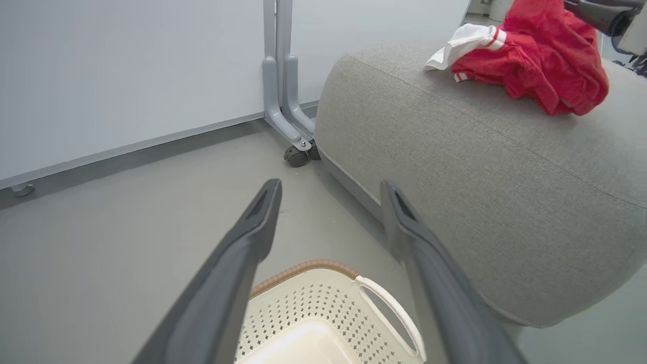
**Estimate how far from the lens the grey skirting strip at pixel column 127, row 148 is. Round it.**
around 56 cm

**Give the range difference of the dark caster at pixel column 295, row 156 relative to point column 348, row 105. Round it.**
around 21 cm

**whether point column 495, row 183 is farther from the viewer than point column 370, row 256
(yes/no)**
no

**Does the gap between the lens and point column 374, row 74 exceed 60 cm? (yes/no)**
no

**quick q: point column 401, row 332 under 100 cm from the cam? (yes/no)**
yes

